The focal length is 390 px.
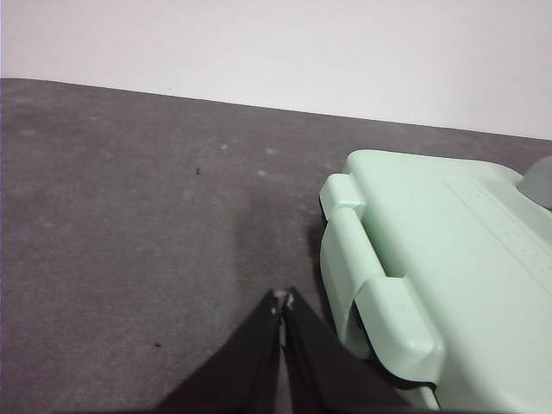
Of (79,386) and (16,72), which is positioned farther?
(16,72)

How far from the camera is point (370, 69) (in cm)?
69.5

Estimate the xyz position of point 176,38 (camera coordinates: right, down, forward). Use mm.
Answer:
(-173, -275, 640)

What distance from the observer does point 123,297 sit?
0.280m

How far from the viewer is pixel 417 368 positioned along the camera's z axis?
0.180 metres

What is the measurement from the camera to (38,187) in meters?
0.380

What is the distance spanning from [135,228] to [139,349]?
12.9cm

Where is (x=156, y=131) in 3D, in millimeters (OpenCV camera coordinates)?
(-174, -105, 541)

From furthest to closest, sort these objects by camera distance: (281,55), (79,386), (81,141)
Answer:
(281,55)
(81,141)
(79,386)

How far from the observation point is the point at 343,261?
25.0cm

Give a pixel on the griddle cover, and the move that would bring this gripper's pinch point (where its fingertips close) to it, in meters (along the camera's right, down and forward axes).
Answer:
(431,260), offset (0.082, 0.000, 0.096)

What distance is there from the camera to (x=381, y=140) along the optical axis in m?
0.650

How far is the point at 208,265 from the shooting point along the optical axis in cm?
32.1

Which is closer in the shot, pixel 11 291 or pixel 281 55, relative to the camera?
pixel 11 291

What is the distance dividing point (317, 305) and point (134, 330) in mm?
131

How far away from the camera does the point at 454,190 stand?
303mm

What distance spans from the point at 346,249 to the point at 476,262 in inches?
2.93

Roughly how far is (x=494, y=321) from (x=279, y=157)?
0.381 m
